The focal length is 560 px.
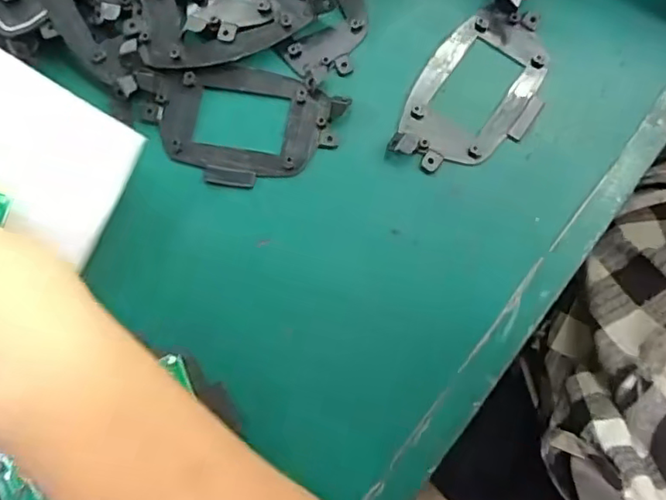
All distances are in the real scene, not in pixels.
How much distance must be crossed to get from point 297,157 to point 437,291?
4.37 inches

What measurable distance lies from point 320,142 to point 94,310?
153 mm

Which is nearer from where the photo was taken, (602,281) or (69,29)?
(69,29)

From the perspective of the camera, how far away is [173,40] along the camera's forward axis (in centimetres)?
32.6

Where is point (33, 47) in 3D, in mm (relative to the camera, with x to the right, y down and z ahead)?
(-180, -123, 339)

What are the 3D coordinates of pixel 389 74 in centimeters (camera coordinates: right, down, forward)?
(3.4, -10.7, 33.0)

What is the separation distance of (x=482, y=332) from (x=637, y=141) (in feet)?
0.465

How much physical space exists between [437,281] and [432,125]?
89 millimetres

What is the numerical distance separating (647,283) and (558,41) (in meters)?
0.180

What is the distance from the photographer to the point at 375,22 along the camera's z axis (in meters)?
0.331

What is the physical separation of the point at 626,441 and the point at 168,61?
1.088 ft

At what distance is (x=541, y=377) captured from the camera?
0.441 m

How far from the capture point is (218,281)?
1.077ft

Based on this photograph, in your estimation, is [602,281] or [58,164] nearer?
[58,164]

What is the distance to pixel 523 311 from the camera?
31.0 cm

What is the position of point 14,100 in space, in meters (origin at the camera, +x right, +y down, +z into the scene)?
(-0.179, -0.086, 0.323)

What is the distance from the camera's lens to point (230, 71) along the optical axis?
33.3cm

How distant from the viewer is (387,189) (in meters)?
0.325

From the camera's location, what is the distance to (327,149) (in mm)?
327

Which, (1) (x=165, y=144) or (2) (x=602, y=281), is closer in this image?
(1) (x=165, y=144)

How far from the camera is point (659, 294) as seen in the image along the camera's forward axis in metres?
0.373
